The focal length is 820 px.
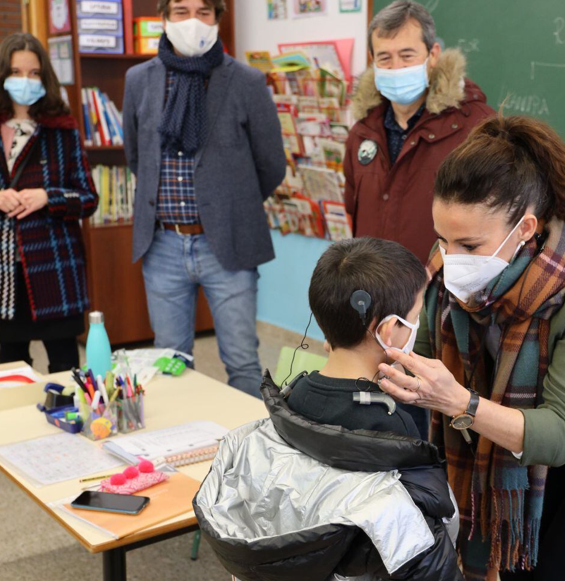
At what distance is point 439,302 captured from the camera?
5.49 ft

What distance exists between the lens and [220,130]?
9.76 ft

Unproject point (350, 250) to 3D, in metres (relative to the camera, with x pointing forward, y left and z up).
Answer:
(1.40, -0.12, 0.07)

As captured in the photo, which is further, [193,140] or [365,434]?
[193,140]

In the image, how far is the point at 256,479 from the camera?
1.35 metres

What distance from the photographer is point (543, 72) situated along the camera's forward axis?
3215 mm

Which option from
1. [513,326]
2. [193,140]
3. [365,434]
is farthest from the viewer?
[193,140]

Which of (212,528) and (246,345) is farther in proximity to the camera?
(246,345)

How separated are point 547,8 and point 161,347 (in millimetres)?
1972

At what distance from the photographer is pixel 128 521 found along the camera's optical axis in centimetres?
161

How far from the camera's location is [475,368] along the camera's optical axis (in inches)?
63.1

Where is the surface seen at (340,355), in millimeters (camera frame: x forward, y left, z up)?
(1408, -100, -113)

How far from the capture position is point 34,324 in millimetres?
3114

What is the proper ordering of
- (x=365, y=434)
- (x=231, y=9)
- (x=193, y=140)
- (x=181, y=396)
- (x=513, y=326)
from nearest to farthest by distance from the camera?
1. (x=365, y=434)
2. (x=513, y=326)
3. (x=181, y=396)
4. (x=193, y=140)
5. (x=231, y=9)

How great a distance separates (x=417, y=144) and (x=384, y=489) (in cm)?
159

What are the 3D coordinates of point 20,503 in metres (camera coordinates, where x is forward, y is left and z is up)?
(3.07, 0.98, -0.80)

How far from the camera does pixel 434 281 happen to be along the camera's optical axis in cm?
167

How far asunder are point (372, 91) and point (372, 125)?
0.37 ft

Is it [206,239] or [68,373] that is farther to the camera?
[206,239]

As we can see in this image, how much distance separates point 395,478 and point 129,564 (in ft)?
5.36

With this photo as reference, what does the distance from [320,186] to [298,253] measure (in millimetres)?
500

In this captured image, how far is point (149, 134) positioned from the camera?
299 cm

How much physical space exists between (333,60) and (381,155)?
174 centimetres
